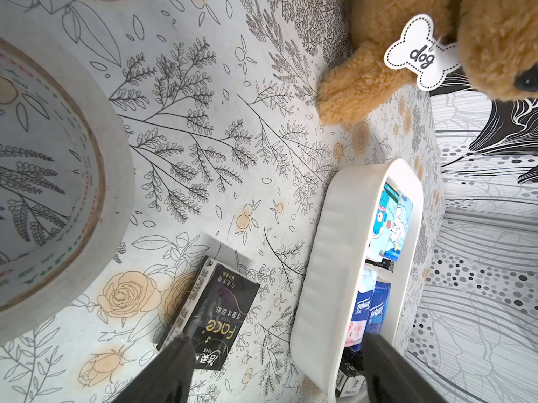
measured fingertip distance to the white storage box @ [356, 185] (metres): 0.177
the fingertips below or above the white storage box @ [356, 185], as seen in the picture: below
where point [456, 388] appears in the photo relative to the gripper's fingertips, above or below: below
